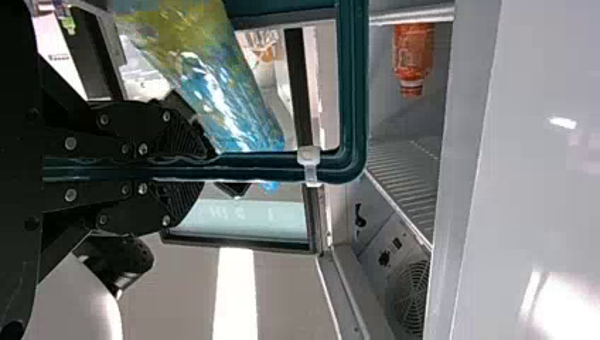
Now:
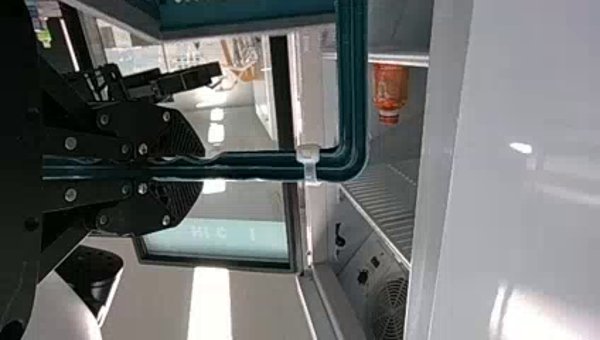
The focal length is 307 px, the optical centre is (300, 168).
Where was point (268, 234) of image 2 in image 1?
[286, 214]
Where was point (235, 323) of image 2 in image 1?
[260, 301]
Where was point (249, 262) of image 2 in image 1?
[269, 243]
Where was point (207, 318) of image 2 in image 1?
[233, 295]
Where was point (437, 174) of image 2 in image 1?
[462, 145]
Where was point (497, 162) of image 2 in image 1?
[535, 127]
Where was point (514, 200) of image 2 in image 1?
[555, 173]
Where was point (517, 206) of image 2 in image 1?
[559, 179]
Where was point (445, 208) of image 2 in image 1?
[470, 184]
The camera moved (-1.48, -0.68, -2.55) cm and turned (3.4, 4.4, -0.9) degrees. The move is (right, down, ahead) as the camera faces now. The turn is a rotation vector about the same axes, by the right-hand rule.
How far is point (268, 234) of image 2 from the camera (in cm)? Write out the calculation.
Same point in image 1: (286, 214)
Lens distortion: small
Corrected for the turn = (286, 214) rotated by (-3.4, -4.4, 0.9) degrees = (261, 233)
Parallax in x = 261 - 268 = -7 px, too small to triangulate
Depth ≈ 89.9 cm
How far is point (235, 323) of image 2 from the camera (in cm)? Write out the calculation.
Same point in image 1: (260, 301)
Lens distortion: small
Corrected for the turn = (260, 301) rotated by (-3.4, -4.4, 0.9) degrees = (232, 324)
Parallax in x = 232 - 235 = -3 px, too small to triangulate
Depth ≈ 192.9 cm
